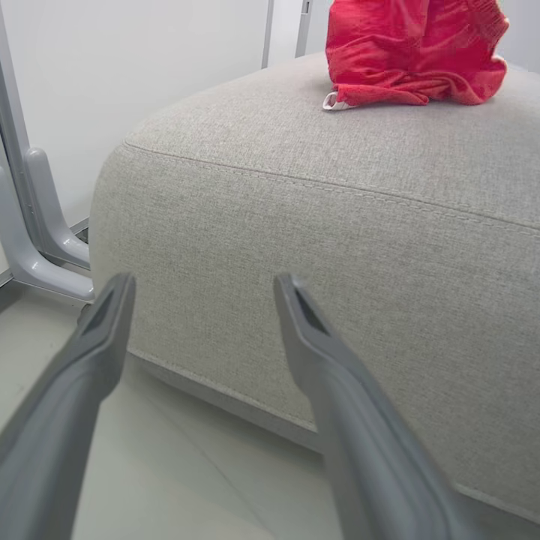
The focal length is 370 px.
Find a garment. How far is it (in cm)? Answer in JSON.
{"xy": [411, 47], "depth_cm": 29.0}
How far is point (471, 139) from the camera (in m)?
0.258
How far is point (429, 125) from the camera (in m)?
0.277
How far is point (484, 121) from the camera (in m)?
0.281
